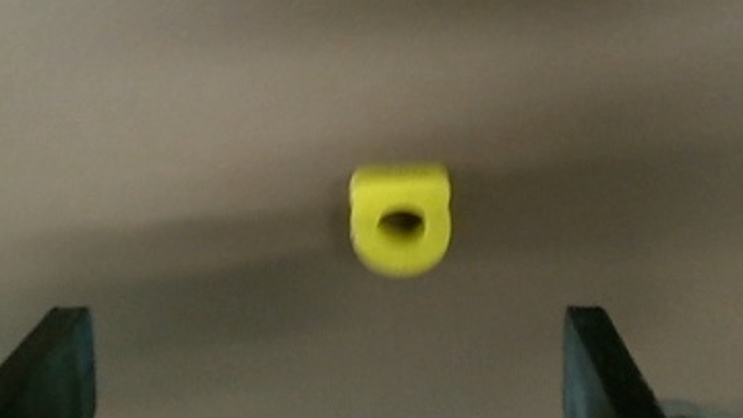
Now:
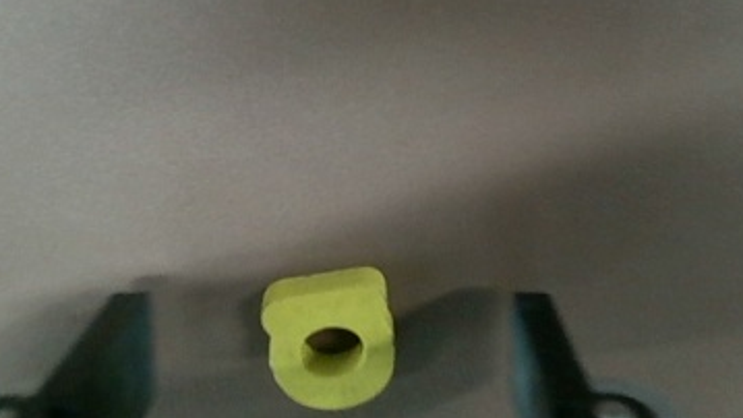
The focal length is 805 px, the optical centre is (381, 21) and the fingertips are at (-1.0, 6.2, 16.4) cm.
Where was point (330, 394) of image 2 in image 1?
[397, 263]
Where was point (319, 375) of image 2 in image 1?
[389, 246]
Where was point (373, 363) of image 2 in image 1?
[433, 239]
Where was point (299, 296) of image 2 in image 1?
[382, 182]
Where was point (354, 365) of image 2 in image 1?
[418, 239]
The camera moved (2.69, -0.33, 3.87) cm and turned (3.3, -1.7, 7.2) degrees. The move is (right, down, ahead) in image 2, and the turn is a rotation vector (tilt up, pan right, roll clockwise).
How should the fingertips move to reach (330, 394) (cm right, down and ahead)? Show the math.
Match in image 1: (397, 263)
Lens distortion: small
Without the rotation = (397, 263) rotated by (-3.3, 1.7, -7.2) degrees = (455, 309)
Shift in x = 455 - 330 = 125 px
Pixels from centre = 455 - 381 = 74 px
Depth = (focal length * move right - pixels from centre * move ahead) / shift = (805 * 2.69 - 74 * 3.87) / 125 = (2165.45 - 286.38) / 125 = 1879.07 / 125 = 15.0 cm
Right of the camera = (x - centre x) * depth / focal length = (330 - 381) * 15.0 / 805 = -1.0 cm
Down from the camera = (y - centre y) * depth / focal length = (394 - 21) * 15.0 / 805 = 7.0 cm
Offset = (right, down, depth) - fingertips = (-1.0, 7.0, 15.0) - (-1.0, 6.2, 16.4) = (0.0, 0.8, -1.4) cm
Between the fingers? yes
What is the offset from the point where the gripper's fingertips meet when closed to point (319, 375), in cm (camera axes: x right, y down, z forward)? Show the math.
Match in image 1: (389, 246)
Lens distortion: small
Without the rotation = (389, 246) rotated by (-3.3, 1.7, -7.2) degrees = (445, 293)
Shift in x = 445 - 319 = 126 px
Pixels from centre = 445 - 381 = 64 px
Depth = (focal length * move right - pixels from centre * move ahead) / shift = (805 * 2.69 - 64 * 3.87) / 126 = (2165.45 - 247.68) / 126 = 1917.77 / 126 = 15.2 cm
Right of the camera = (x - centre x) * depth / focal length = (319 - 381) * 15.2 / 805 = -1.2 cm
Down from the camera = (y - centre y) * depth / focal length = (375 - 21) * 15.2 / 805 = 6.7 cm
Offset = (right, down, depth) - fingertips = (-1.2, 6.7, 15.2) - (-1.0, 6.2, 16.4) = (-0.2, 0.5, -1.2) cm
Between the fingers? yes
